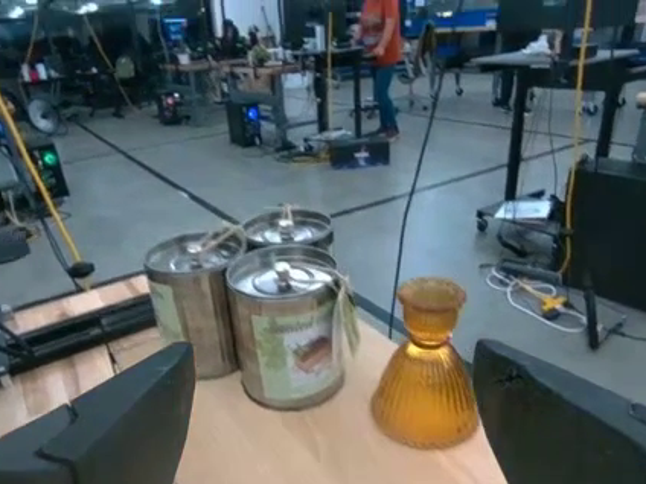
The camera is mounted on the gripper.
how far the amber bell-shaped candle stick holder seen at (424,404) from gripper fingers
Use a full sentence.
The amber bell-shaped candle stick holder seen at (424,404) lies roughly 21.3 cm from the fingertips.

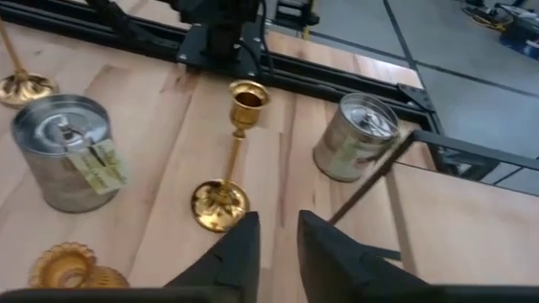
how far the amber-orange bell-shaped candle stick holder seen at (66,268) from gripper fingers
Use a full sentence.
The amber-orange bell-shaped candle stick holder seen at (66,268) lies roughly 16.5 cm from the fingertips.

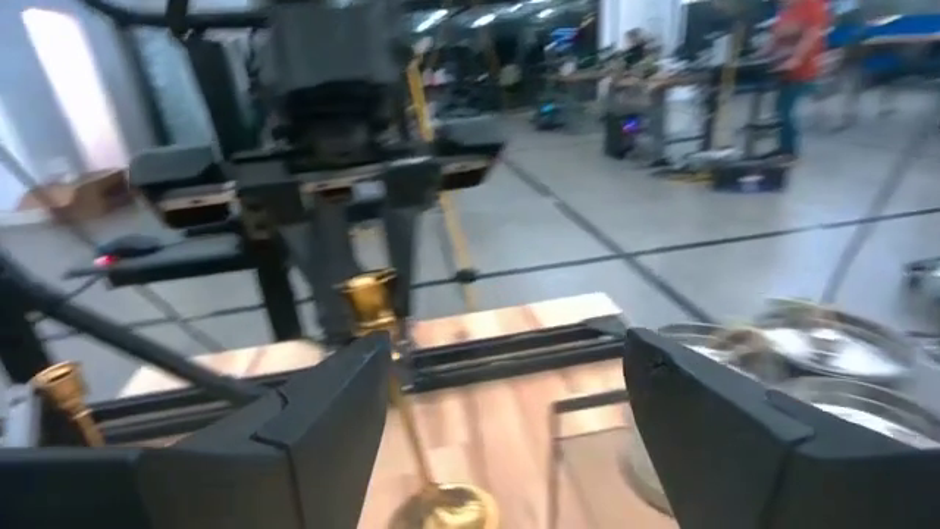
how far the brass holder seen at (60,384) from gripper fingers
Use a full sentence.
The brass holder seen at (60,384) lies roughly 44.9 cm from the fingertips.

